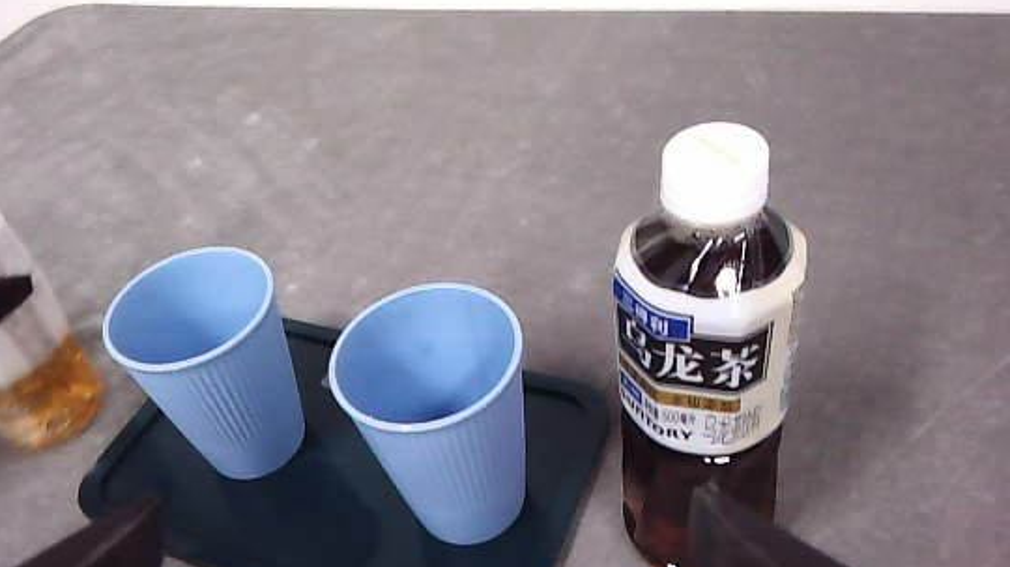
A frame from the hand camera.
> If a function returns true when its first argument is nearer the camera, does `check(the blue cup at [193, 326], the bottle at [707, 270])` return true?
no
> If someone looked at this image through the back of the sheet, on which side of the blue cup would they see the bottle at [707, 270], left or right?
left
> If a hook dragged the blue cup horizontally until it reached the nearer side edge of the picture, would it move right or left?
left
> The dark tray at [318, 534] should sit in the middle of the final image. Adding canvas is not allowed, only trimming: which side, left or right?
right
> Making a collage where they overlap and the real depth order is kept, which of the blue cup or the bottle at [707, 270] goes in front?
the bottle
